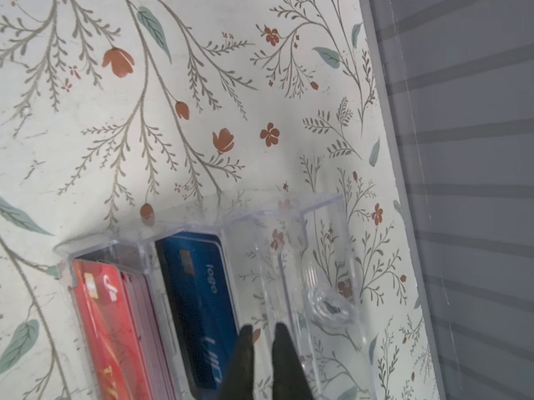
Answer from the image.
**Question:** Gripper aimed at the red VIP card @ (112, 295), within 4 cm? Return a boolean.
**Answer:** False

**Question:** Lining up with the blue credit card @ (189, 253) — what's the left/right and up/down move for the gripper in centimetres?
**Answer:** 3.0 cm left, 0.1 cm up.

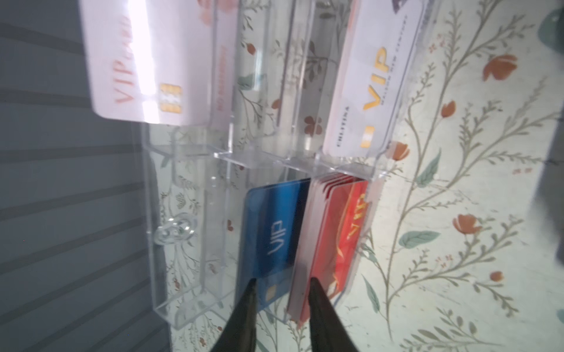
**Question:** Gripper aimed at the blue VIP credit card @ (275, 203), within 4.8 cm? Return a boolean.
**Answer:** True

